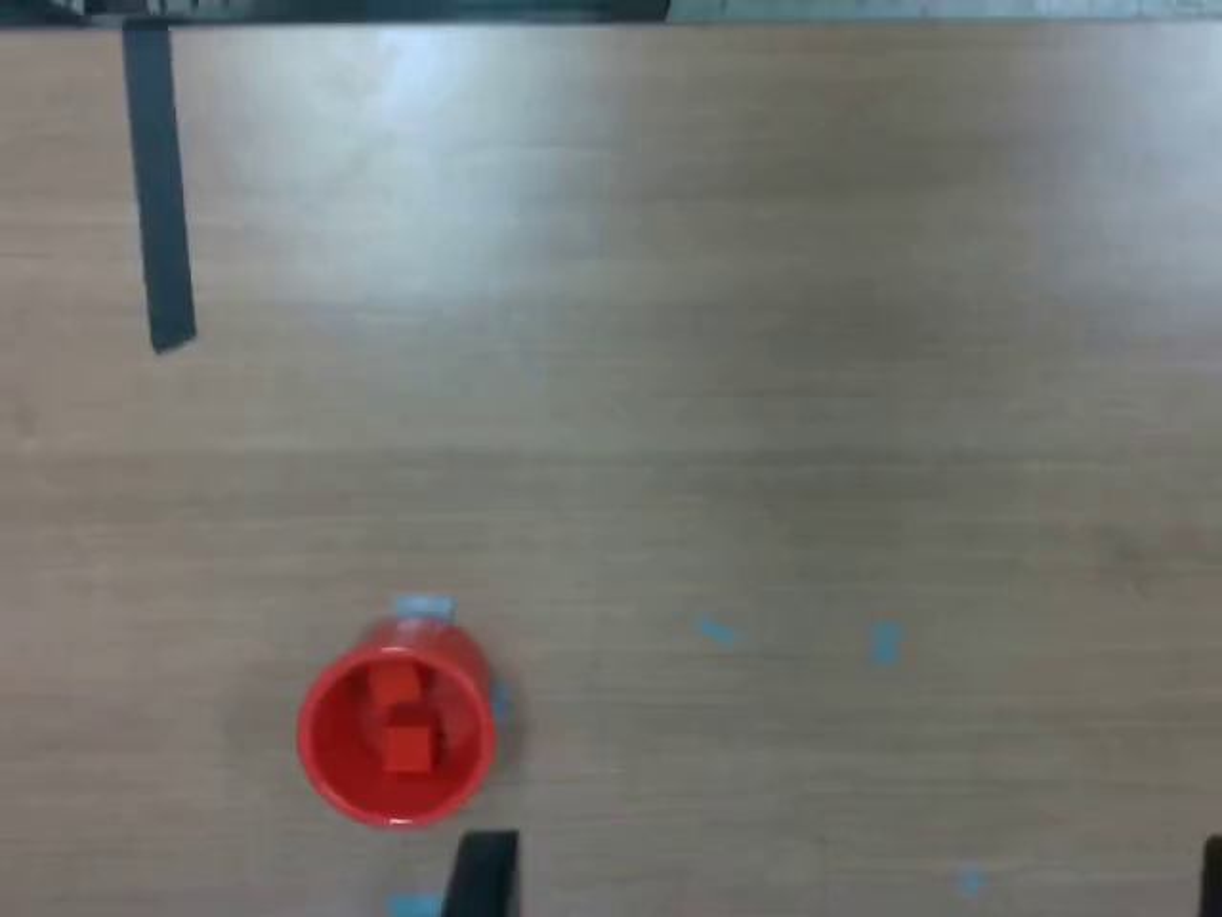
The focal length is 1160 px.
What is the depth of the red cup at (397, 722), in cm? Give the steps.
Real size ≈ 10.4 cm
Endpoints: (397, 619), (397, 826)
Size in pixels = 826 − 619 = 207 px
Depth = focal length × real size / size in pixels = 1160 × 10.4 / 207 = 58.3 cm
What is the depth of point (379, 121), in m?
0.587
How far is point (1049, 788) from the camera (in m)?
0.660
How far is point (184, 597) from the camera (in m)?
0.632
